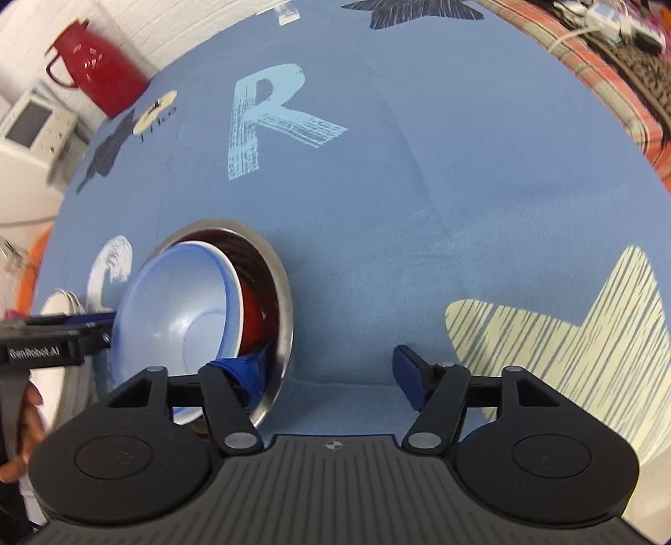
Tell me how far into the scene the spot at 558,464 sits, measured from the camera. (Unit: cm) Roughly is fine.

4 centimetres

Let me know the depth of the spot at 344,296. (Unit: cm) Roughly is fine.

19 centimetres

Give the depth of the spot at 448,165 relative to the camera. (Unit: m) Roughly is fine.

0.20 metres

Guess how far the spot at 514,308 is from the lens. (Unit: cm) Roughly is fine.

15 centimetres

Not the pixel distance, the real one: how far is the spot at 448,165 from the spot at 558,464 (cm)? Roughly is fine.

20 centimetres

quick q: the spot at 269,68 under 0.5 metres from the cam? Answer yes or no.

yes

